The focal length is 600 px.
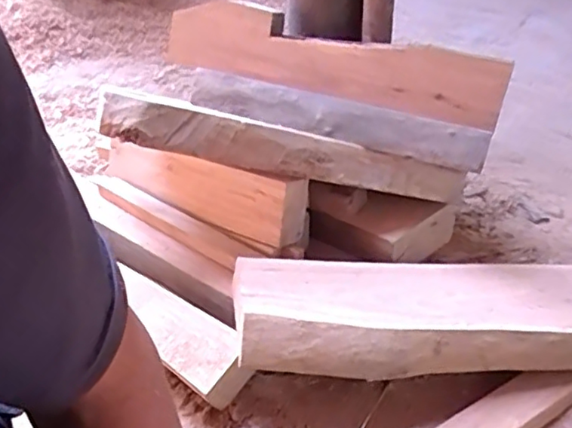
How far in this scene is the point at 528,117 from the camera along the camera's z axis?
4.968 ft

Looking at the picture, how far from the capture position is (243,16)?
3.228 ft

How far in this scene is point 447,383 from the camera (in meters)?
0.755

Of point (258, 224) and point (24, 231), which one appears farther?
point (258, 224)

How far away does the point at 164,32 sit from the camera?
2.182 meters

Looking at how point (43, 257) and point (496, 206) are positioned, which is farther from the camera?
point (496, 206)

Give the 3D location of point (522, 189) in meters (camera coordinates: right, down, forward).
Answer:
(0.468, -0.049, 1.193)

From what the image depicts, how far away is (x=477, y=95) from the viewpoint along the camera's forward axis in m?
0.880

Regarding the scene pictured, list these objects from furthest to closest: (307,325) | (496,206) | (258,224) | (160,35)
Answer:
(160,35) > (496,206) > (258,224) > (307,325)

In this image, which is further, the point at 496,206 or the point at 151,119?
the point at 496,206

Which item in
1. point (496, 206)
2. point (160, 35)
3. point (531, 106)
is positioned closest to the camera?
point (496, 206)

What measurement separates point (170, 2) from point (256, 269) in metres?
2.195

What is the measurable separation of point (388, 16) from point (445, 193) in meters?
0.324

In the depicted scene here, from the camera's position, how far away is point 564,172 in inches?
50.65

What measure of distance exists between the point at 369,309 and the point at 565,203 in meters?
0.672

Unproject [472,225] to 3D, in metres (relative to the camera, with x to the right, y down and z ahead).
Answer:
(0.334, 0.021, 1.076)

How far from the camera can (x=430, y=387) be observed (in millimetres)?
749

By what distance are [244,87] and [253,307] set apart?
33.8 cm

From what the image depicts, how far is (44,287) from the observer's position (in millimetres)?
272

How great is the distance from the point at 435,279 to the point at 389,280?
62 mm

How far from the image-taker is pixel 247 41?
99.1cm

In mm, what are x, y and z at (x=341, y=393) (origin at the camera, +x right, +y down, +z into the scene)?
(69, 226, 755)

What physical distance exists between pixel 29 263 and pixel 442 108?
2.473ft
